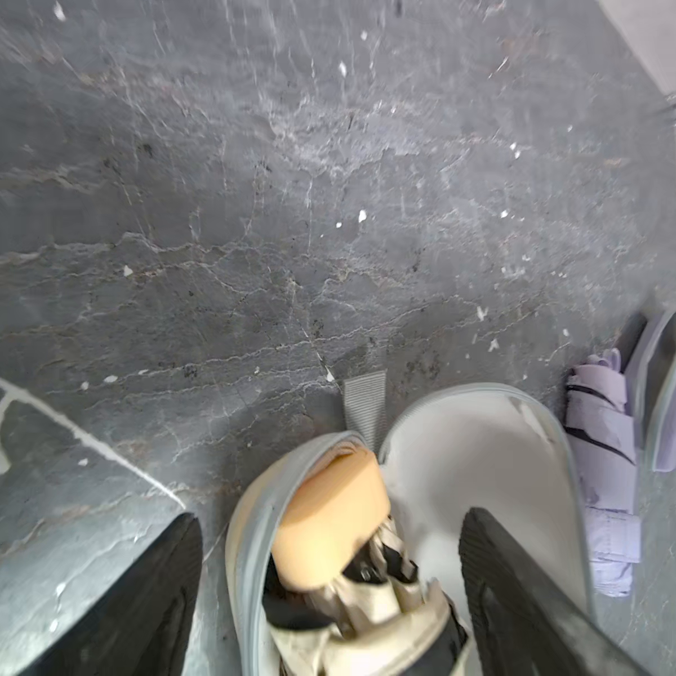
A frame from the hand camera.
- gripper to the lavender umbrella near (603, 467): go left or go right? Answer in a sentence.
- In this image, the lavender umbrella near (603, 467) sits on the gripper's right.
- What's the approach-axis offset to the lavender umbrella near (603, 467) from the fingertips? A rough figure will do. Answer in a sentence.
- Along where the gripper points, the separation between its tips and the lavender umbrella near (603, 467) is 15 centimetres.
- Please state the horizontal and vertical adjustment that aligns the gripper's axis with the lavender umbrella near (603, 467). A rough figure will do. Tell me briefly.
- Shift 21 centimetres to the right and 13 centimetres down.
